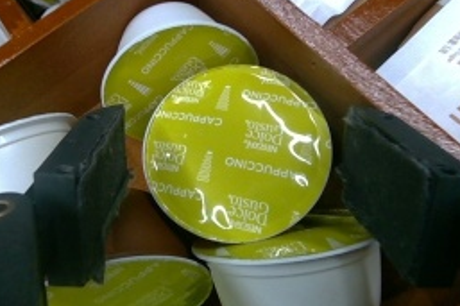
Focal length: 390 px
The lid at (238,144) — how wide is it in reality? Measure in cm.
5.1
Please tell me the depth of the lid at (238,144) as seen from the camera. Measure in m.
0.108
